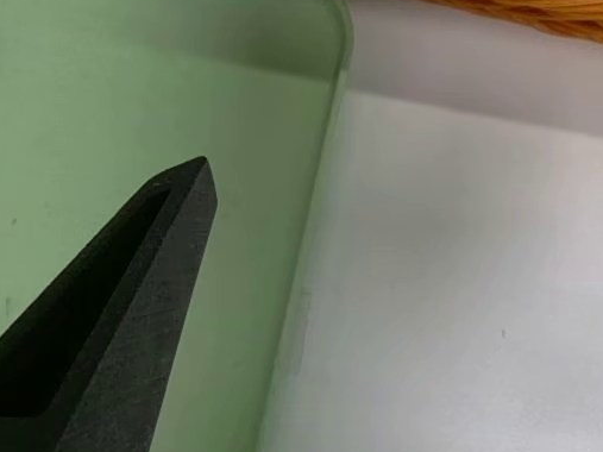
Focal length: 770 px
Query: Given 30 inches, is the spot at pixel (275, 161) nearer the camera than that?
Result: Yes.
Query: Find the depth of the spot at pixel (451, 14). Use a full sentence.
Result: In this image, the depth of the spot at pixel (451, 14) is roughly 12 inches.
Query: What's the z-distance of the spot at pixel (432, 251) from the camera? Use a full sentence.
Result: Seen from the camera, the spot at pixel (432, 251) lies at a depth of 12 inches.
